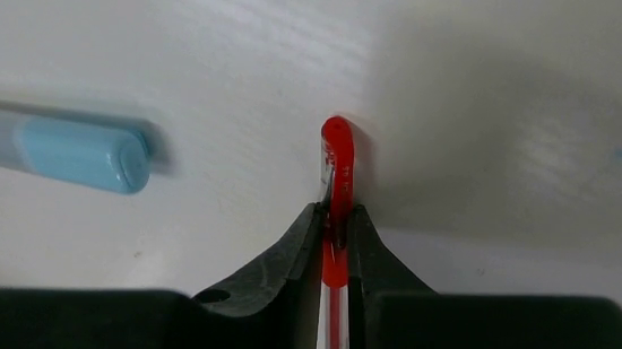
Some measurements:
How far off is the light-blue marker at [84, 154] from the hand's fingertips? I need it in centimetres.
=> 8.5 cm.
